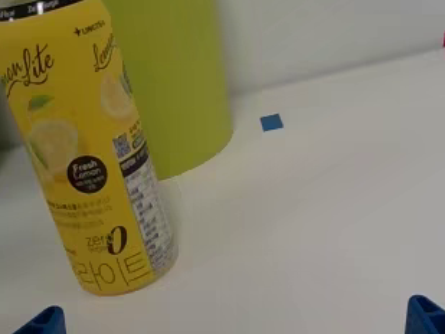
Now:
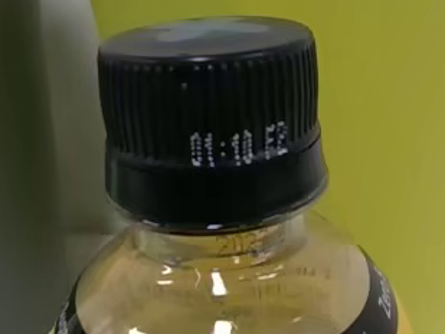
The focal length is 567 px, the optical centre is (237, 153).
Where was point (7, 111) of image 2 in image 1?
out of view
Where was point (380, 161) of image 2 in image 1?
[134, 9]
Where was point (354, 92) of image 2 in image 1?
out of view
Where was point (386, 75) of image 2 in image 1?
out of view
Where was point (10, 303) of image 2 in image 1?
out of view
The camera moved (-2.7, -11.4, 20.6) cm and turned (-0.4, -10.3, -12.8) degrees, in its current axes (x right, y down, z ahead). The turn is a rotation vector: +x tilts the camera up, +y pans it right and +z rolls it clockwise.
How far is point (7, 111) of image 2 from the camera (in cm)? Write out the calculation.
In image 1: out of view, so can't triangulate
Depth by eye ≈ 28.1 cm
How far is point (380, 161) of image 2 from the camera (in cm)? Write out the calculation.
In image 1: (134, 9)
Lens distortion: small
Without the rotation = (134, 9) rotated by (0.4, 10.3, 12.8) degrees = (271, -1)
Parallax in y = -1 - 161 = -162 px
Pixels from centre = -1 - 153 = -154 px
Depth = (focal length * move down - pixels from centre * move ahead) / parallax = (567 * (-11.4) - (-154) * 20.6) / (-162) = (-6463.8 - (-3172.4)) / (-162) = -3291.4 / (-162) = 20.3 cm
